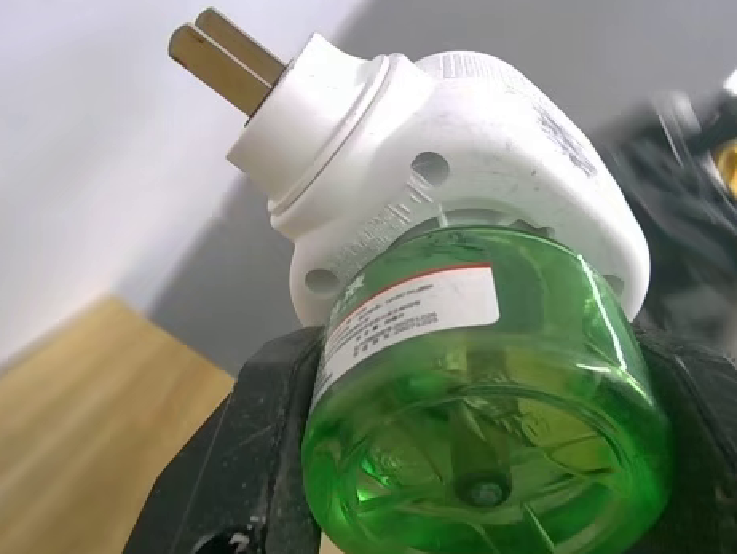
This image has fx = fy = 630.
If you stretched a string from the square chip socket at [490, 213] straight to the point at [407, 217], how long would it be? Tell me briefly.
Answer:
The camera can't see the square chip socket from here.
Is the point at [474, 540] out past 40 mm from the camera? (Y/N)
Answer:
Y
